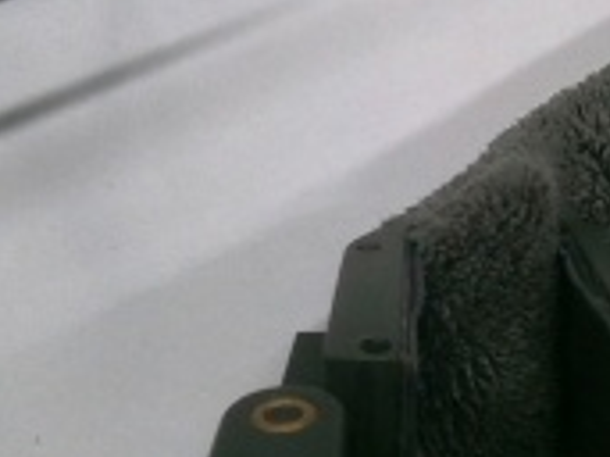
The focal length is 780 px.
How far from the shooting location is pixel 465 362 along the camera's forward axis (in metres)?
0.090

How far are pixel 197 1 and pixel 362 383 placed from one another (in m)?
0.086

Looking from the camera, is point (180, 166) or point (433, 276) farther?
point (180, 166)

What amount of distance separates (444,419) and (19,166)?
7.3 centimetres

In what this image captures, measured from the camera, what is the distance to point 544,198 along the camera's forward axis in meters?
0.096

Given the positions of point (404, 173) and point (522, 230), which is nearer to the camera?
point (522, 230)

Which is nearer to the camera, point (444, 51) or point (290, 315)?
point (290, 315)

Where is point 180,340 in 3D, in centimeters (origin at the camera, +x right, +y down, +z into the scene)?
(-1.7, 1.6, 11.1)

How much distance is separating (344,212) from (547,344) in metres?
0.042

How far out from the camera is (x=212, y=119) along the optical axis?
12.7 cm

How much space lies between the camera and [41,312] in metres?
0.111

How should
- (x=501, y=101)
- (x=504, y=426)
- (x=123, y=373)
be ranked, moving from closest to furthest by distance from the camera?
1. (x=504, y=426)
2. (x=123, y=373)
3. (x=501, y=101)

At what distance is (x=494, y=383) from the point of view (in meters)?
0.089

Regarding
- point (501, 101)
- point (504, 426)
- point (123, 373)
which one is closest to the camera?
point (504, 426)

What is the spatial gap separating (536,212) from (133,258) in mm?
58

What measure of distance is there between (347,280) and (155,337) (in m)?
0.036

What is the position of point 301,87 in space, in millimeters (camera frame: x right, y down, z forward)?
(0, -23, 131)

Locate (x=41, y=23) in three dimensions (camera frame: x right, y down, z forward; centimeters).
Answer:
(-4.2, -3.3, 13.1)

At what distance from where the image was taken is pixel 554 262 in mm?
93

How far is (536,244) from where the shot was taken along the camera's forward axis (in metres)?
0.093

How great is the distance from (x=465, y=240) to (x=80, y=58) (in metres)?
0.071

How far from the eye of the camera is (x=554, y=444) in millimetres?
87

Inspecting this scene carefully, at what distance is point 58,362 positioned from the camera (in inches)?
4.26
